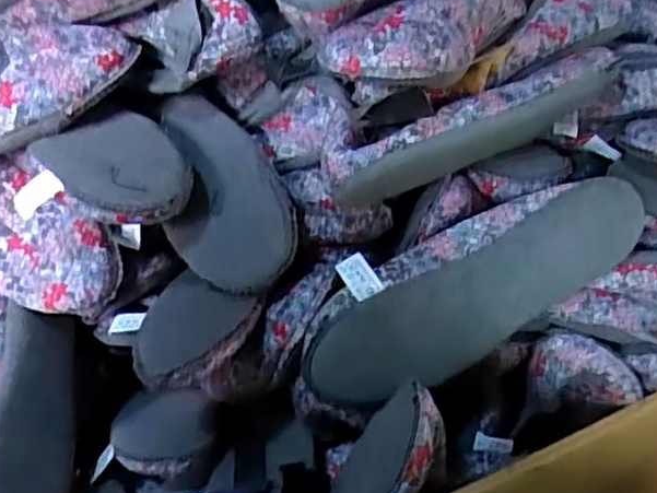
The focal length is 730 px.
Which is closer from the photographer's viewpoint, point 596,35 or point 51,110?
point 51,110

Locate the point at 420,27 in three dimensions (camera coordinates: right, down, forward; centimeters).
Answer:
(5.7, -13.5, 45.4)

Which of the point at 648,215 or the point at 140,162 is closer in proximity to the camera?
the point at 140,162

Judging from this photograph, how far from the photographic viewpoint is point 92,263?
1.733 feet

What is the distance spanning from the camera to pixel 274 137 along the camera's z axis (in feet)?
1.841

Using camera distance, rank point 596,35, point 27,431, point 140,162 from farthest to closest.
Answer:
point 596,35 > point 27,431 > point 140,162

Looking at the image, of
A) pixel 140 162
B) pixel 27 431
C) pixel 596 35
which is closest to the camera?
pixel 140 162

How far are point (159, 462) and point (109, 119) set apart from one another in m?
0.258

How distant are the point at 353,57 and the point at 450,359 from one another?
0.222 metres

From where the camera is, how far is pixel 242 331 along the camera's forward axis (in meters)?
0.496

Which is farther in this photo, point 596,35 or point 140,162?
point 596,35

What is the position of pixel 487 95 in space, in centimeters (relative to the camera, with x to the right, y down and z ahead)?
(11.2, -10.7, 51.8)

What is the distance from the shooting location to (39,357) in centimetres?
57.2

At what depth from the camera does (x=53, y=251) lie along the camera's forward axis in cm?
52.7

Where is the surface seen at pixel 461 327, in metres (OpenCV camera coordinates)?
(0.093, 0.056, 0.508)

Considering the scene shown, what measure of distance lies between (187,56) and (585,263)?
312mm

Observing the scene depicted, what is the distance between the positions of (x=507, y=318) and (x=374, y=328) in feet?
0.324

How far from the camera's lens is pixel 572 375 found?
21.38 inches

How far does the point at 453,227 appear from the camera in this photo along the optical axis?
20.53 inches

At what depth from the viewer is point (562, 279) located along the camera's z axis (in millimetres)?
516

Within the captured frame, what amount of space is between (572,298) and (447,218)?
0.355 ft

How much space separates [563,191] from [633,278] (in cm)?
8.0

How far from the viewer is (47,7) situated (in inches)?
19.26
